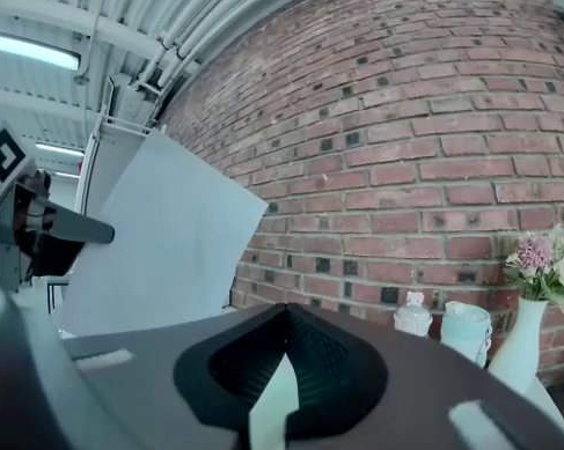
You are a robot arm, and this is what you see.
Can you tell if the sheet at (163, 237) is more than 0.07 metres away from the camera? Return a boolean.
true

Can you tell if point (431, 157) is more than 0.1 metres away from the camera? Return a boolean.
true

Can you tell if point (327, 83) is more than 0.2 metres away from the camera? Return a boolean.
true

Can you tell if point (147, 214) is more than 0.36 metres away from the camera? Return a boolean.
false

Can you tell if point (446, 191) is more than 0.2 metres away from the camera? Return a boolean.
true

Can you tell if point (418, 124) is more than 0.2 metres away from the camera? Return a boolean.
true

